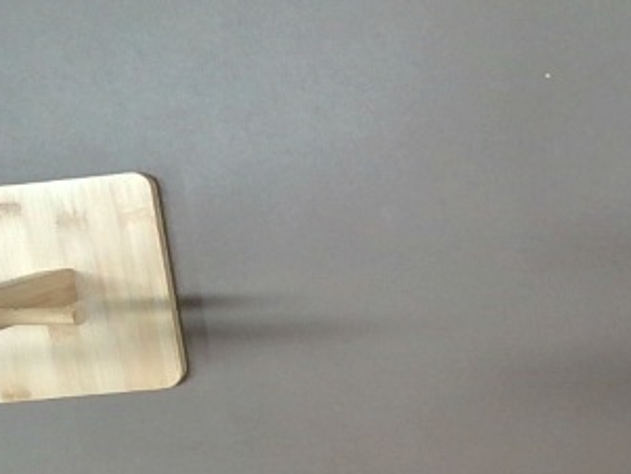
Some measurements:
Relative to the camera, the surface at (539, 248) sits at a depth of 582 millimetres.
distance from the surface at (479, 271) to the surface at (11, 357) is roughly 358 millimetres
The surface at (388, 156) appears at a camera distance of 596 millimetres.
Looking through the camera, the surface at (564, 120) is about 571 millimetres away.
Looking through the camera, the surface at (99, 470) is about 659 millimetres away.
